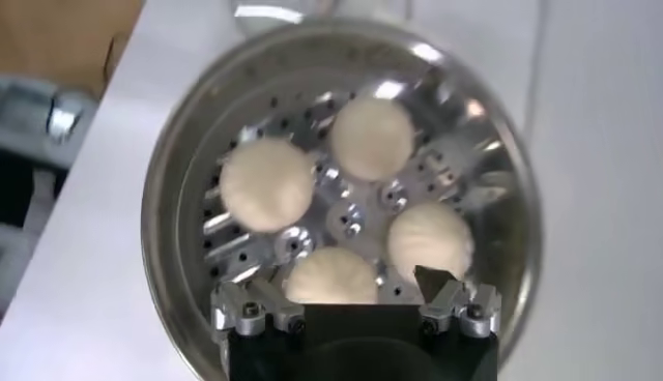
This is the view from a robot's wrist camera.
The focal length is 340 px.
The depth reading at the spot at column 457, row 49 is 570 mm.
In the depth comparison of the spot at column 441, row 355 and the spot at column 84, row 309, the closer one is the spot at column 441, row 355.
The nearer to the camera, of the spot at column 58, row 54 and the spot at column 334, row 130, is the spot at column 334, row 130.
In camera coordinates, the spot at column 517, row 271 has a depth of 263 mm.
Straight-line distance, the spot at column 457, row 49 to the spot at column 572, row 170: 277 mm.
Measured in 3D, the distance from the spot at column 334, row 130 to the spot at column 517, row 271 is 189 mm.
